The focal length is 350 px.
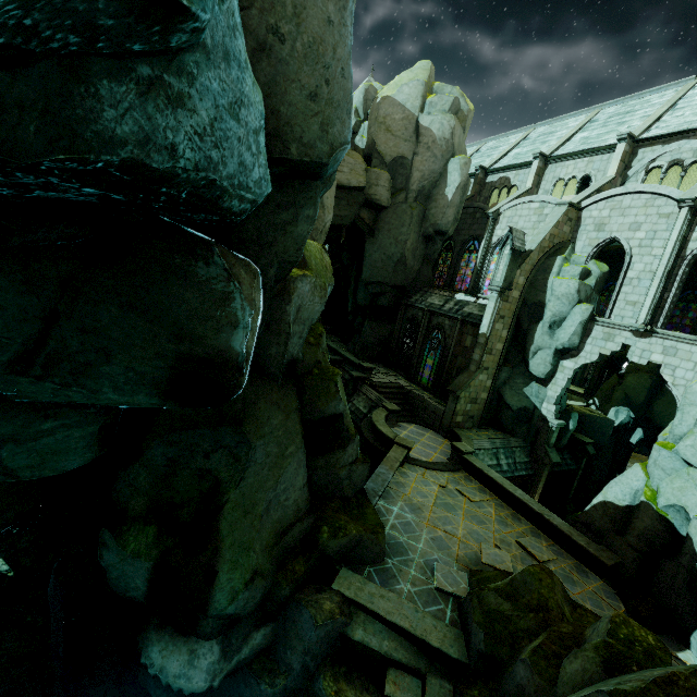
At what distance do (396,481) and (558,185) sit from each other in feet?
91.1

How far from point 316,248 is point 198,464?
7.22m

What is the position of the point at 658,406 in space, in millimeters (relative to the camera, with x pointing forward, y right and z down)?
(27297, 24269, 4564)

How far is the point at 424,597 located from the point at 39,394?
10.5 meters

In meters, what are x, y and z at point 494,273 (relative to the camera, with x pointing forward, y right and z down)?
(20.75, 8.72, -4.44)

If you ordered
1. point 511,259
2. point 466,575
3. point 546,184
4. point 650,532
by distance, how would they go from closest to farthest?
1. point 466,575
2. point 650,532
3. point 511,259
4. point 546,184

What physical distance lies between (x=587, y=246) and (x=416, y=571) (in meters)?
20.5

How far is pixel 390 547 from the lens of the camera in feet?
38.0

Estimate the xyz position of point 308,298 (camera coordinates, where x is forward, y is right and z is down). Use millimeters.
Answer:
(10070, -1149, -1432)

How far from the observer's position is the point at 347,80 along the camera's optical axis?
6258mm

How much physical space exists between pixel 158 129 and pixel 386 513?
13.5 meters

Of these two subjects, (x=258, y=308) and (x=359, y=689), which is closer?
(x=258, y=308)

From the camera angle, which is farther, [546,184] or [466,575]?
[546,184]

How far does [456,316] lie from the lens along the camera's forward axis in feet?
78.5

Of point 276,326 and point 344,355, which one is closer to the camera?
point 276,326

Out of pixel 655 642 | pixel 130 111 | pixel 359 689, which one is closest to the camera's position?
pixel 130 111

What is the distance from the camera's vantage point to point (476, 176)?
106ft

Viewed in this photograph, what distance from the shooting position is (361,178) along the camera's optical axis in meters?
24.3

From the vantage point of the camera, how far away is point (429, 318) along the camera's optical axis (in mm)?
26312

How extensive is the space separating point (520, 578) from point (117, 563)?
943 centimetres

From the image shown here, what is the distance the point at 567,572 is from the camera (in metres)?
12.4

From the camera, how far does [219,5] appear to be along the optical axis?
3.14m

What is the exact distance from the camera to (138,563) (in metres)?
7.40
